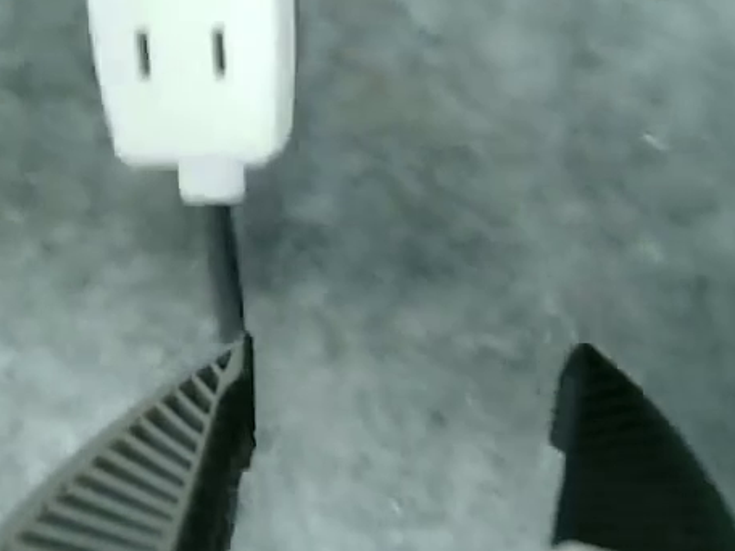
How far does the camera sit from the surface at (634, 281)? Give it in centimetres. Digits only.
13.7
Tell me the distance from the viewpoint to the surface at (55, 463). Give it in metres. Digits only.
0.169
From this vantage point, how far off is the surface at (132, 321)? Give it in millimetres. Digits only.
148
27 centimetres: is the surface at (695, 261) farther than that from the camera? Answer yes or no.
No.
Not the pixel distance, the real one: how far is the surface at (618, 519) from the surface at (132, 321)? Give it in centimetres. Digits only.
9.9
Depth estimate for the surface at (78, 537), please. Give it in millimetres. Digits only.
83
